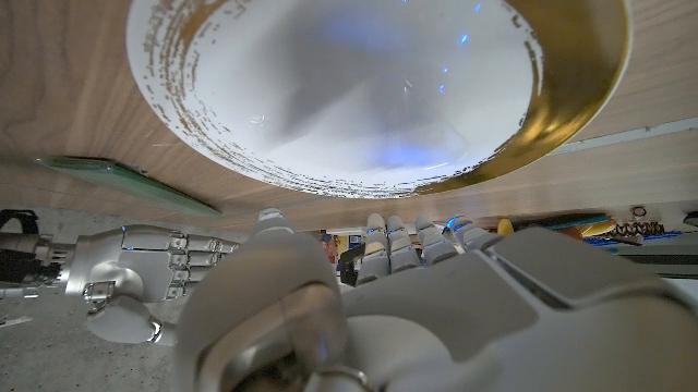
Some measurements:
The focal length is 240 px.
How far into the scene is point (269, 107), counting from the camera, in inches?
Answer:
6.1 in.
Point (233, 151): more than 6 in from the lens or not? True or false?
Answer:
True.
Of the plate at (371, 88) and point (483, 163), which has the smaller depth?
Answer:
The plate at (371, 88).
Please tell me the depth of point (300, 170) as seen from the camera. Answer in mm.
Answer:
247 mm.
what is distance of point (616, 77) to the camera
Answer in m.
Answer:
0.104 m.
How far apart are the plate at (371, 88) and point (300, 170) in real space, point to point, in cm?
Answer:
13.1 cm.
